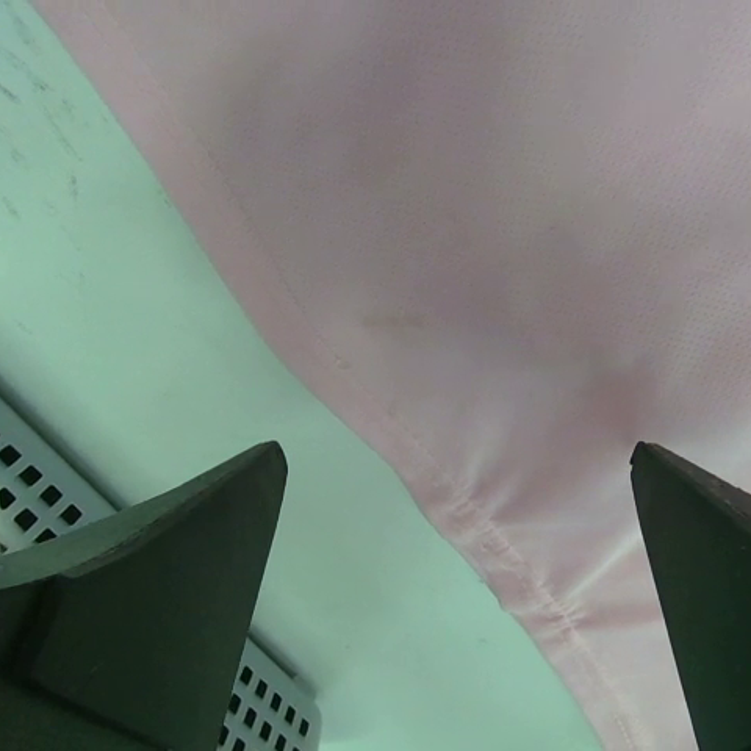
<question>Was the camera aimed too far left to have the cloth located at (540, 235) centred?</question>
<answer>Yes.</answer>
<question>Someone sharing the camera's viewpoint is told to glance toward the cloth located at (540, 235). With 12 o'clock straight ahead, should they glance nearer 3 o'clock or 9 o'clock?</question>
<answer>3 o'clock.</answer>
